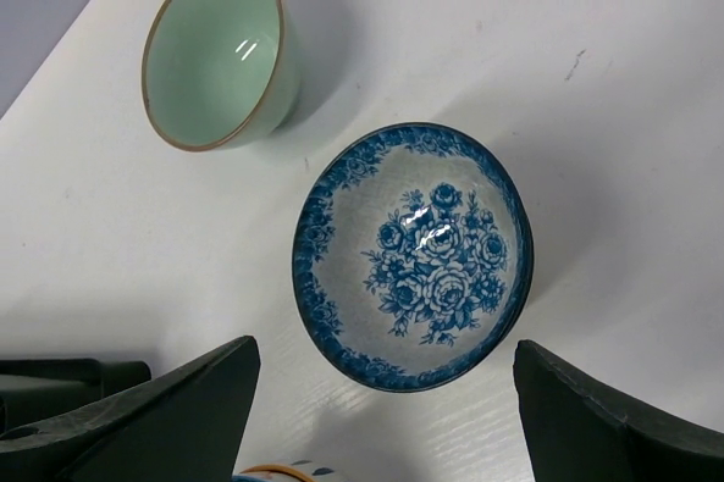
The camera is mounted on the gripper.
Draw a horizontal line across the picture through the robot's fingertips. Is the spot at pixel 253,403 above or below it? Below
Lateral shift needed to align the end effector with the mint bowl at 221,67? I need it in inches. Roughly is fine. Left 5 in
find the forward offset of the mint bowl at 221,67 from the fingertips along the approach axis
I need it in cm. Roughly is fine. 25 cm
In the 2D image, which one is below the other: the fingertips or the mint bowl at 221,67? The fingertips
